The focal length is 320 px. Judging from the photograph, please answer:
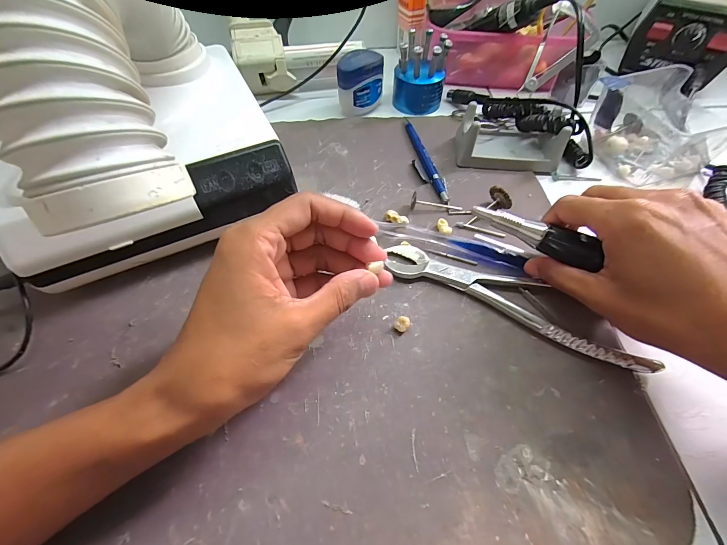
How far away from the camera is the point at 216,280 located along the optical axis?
0.15 metres

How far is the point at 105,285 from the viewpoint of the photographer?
0.805ft

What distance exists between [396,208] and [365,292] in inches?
5.07

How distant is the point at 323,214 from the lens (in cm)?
17.5

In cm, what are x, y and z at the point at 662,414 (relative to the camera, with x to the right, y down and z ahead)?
(18.7, 8.9, 20.0)

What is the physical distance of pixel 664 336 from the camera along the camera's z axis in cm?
16.5

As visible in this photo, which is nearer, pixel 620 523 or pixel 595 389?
pixel 620 523

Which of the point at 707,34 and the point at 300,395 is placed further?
the point at 707,34

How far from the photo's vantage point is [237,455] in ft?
0.61

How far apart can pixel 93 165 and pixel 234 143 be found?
0.13 m

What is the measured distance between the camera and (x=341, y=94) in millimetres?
357

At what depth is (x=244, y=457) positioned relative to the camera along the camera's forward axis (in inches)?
7.28

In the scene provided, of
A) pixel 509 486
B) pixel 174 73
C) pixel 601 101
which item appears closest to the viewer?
pixel 509 486

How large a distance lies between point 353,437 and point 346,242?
11.7 centimetres

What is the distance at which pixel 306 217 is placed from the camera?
0.566 feet

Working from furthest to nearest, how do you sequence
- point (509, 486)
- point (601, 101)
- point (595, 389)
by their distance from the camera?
point (601, 101) → point (595, 389) → point (509, 486)

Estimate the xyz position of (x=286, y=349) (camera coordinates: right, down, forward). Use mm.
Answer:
(-37, 37, 154)

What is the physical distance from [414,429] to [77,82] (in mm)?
226

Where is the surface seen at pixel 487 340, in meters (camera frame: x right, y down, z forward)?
(0.086, 0.047, 0.222)

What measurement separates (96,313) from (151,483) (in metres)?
0.13

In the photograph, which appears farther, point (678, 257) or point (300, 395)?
point (300, 395)

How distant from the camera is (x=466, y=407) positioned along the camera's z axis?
0.20m

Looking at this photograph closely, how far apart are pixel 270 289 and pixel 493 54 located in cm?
41.3
